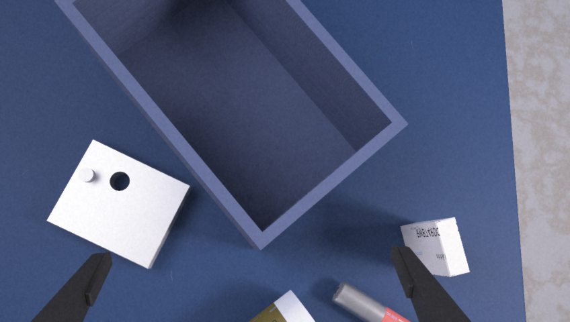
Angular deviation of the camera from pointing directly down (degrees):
11
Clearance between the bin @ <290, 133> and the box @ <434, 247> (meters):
0.061
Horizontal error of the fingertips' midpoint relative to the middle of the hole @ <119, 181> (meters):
0.106
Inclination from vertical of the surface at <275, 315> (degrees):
37
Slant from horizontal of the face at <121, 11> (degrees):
90
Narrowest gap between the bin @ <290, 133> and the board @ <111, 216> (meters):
0.007
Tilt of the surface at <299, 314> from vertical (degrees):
61
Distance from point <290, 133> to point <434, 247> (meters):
0.139
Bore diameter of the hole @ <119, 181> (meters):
0.015
